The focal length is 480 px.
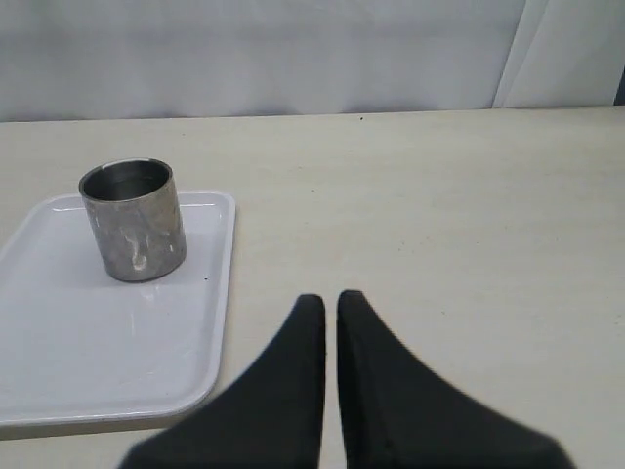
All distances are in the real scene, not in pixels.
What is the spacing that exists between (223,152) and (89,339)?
30.2cm

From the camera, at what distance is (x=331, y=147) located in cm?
61.6

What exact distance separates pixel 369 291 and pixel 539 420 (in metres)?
0.15

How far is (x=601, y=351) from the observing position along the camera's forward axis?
0.35 m

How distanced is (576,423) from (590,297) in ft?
0.41

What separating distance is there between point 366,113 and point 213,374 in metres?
0.49

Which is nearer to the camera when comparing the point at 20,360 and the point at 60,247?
the point at 20,360

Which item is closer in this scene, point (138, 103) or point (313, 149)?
point (313, 149)

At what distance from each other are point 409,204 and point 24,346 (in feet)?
1.18

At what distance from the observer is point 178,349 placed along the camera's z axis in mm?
345

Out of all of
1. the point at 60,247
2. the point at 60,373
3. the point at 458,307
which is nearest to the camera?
the point at 60,373

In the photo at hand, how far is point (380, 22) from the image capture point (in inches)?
25.31

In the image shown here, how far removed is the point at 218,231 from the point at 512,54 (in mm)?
490

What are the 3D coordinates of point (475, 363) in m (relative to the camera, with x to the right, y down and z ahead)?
(0.113, 0.104, 0.336)

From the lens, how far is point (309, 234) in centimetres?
45.8

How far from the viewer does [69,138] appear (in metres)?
0.63

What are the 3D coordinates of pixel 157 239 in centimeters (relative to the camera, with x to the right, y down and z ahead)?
(-12.5, 2.1, 39.2)

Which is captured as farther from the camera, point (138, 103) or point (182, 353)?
point (138, 103)

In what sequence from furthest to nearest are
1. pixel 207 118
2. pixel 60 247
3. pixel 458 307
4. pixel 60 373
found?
pixel 207 118
pixel 60 247
pixel 458 307
pixel 60 373

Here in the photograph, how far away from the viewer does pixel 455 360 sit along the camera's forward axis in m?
0.34

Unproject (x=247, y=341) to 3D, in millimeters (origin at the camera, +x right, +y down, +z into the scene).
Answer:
(-47, 92, 350)

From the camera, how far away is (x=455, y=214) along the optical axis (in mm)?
488

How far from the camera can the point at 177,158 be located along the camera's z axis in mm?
585
